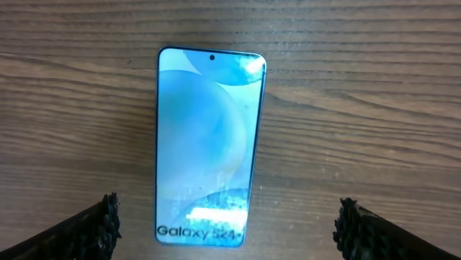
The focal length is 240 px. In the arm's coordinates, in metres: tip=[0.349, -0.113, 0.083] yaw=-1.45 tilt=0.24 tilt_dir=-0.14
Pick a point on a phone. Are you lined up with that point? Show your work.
Phone: at (209, 137)
Going straight down, the gripper lands at: (222, 150)
Gap right in the picture ≈ -0.010 m
Gap up in the picture ≈ 0.010 m
Picture right, in the arm's axes = (cos(yaw), sin(yaw)) = (cos(-1.45), sin(-1.45)) = (0.121, -0.993)
Picture up, in the arm's axes = (-sin(yaw), cos(yaw)) = (0.993, 0.121)
Move = gap right × picture right + gap up × picture up = -0.010 × (0.121, -0.993) + 0.010 × (0.993, 0.121) = (0.009, 0.011) m
Goal = tip + move = (0.349, -0.113) + (0.009, 0.011) = (0.358, -0.102) m
Length of the move = √(0.009² + 0.011²) = 0.014 m
Lined up (within 0.02 m)? 0.014 < 0.02, so yes
